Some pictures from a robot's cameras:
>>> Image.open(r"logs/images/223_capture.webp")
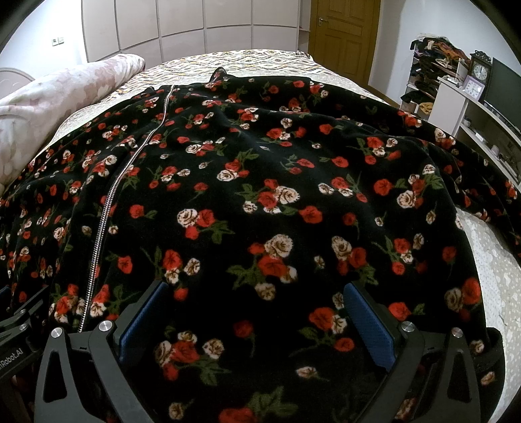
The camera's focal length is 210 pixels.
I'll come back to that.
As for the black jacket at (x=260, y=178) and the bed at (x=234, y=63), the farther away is the bed.
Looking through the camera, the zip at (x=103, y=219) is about twelve centimetres away.
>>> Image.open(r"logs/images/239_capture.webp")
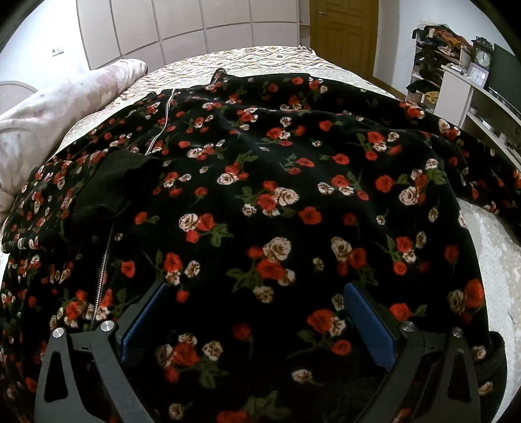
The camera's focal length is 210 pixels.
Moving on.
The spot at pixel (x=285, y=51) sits seventy-nine centimetres from the camera.
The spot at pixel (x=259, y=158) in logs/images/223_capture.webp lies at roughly sixteen centimetres from the camera.
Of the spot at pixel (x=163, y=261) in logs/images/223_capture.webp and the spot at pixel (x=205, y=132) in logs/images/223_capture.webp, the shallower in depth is the spot at pixel (x=163, y=261) in logs/images/223_capture.webp.
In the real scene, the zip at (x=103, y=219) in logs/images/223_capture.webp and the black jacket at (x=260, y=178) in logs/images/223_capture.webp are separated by thirteen centimetres, point to point.
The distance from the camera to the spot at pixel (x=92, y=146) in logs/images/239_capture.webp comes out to twenty-two centimetres.
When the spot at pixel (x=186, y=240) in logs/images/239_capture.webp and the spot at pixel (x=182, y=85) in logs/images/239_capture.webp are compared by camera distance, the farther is the spot at pixel (x=182, y=85) in logs/images/239_capture.webp.
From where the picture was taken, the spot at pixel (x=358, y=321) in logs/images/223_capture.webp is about eight centimetres away.
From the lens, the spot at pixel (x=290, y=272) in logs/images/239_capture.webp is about eleven centimetres away.
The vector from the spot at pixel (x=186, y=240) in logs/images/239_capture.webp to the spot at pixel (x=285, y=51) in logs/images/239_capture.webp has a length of one hundred seven centimetres.
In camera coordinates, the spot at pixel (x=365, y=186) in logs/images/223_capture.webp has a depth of fifteen centimetres.
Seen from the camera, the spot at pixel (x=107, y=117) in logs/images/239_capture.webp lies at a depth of forty-one centimetres.
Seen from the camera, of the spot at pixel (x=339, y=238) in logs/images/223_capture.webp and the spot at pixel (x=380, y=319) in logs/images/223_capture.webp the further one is the spot at pixel (x=339, y=238) in logs/images/223_capture.webp.
